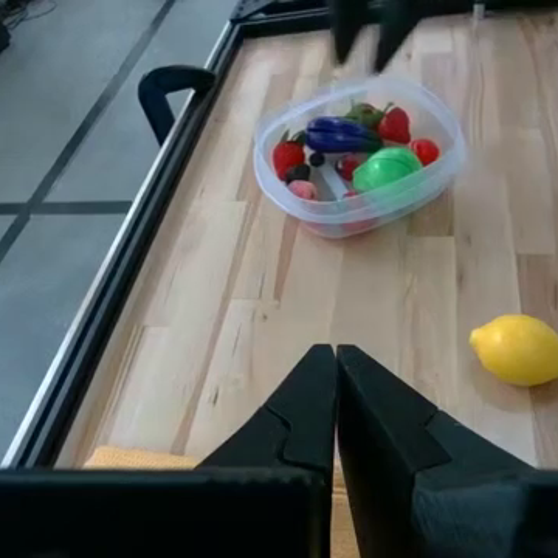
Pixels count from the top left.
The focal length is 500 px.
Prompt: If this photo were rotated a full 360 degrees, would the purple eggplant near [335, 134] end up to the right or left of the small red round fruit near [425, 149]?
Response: left

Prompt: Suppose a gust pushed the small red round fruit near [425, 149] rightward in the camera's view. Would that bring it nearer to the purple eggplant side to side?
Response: no

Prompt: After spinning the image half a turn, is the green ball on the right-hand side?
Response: no

